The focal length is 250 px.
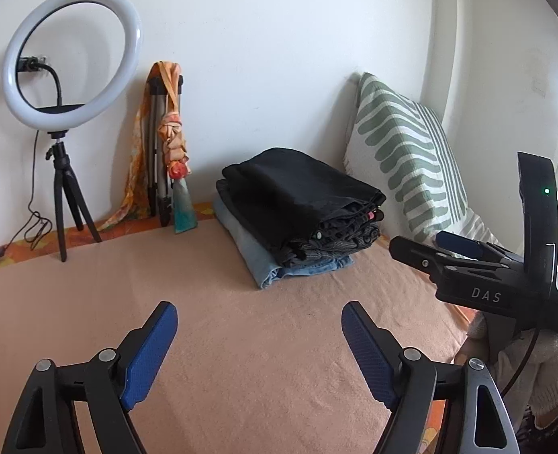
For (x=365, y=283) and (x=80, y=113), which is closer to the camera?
(x=80, y=113)

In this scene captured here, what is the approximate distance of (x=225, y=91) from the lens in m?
0.41

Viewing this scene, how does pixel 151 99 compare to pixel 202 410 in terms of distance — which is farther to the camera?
pixel 151 99

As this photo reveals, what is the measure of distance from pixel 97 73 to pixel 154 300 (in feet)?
1.22

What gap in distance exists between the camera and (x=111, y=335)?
0.781 ft

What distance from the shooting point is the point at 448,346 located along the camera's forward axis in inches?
13.08

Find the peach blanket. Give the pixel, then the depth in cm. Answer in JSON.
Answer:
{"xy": [224, 332], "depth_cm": 29.9}

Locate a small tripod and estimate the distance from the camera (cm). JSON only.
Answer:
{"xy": [61, 161], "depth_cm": 23.3}

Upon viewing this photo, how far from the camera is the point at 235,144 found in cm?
49.6

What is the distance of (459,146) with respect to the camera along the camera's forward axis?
1137 millimetres

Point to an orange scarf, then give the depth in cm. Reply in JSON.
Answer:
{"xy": [168, 143], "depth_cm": 35.2}

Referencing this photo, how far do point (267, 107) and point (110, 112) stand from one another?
12.46 inches

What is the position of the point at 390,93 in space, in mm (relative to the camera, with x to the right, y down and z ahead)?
(335, -392, 602)

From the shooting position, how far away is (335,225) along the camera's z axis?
0.36 metres

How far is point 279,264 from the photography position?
1.211 ft

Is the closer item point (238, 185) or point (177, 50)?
point (177, 50)

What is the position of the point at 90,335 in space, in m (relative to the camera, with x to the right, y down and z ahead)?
(-0.238, 0.136, 0.225)

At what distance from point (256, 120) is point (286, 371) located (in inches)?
18.34

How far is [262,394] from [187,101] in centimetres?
46.3

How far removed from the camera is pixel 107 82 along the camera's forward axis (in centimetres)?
27.4
